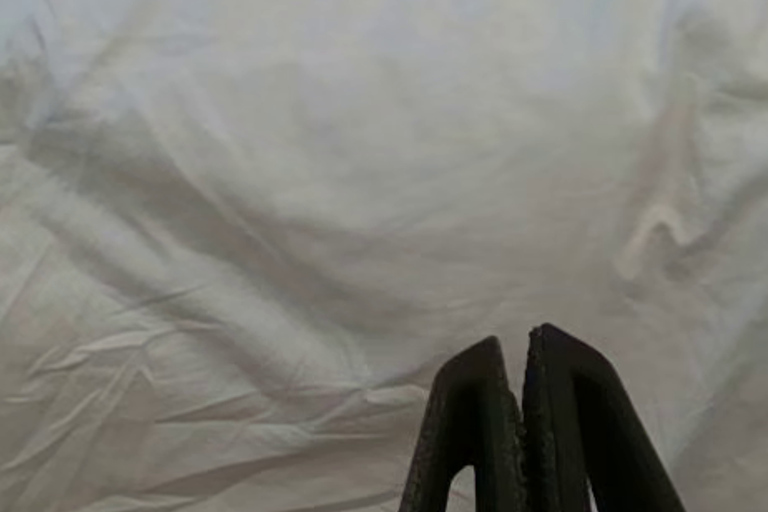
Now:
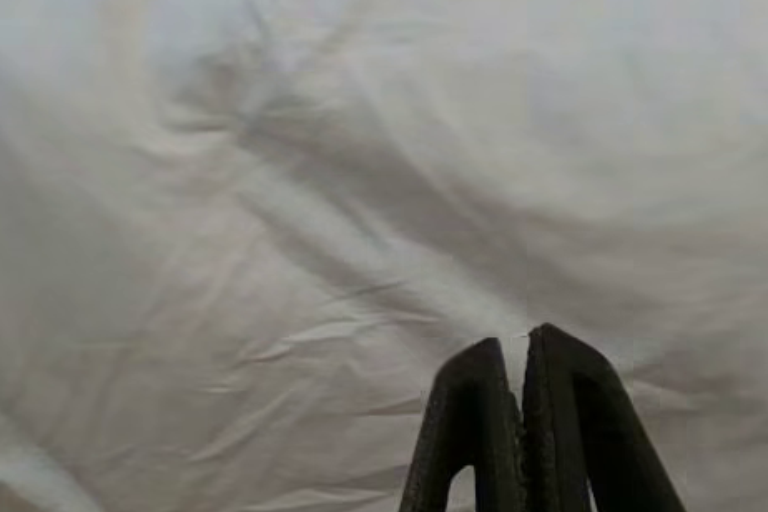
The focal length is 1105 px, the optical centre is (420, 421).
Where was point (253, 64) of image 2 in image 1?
[33, 78]
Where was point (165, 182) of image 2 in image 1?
out of view
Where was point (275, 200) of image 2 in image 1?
[63, 211]
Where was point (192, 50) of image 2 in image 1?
out of view
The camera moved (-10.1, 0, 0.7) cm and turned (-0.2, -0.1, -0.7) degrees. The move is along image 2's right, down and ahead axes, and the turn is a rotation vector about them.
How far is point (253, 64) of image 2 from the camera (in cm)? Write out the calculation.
Same point in image 1: (33, 78)
Lens distortion: small
With the camera's turn undone = (33, 78) rotated by (0.2, 0.1, 0.7) degrees = (39, 69)
Disparity in x = 39 − 253 = -214 px
Pixels from centre = 39 − 420 = -381 px
Depth = (focal length × move right − pixels from centre × move ahead) ÷ disparity = (1105 × (-10.1) − (-381) × 0.7) ÷ (-214) = (-11160.5 − (-266.7)) ÷ (-214) = -10893.8 ÷ (-214) = 50.9 cm
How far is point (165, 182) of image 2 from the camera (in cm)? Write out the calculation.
Same point in image 1: out of view, so can't triangulate
Estimated depth ≈ 51.7 cm
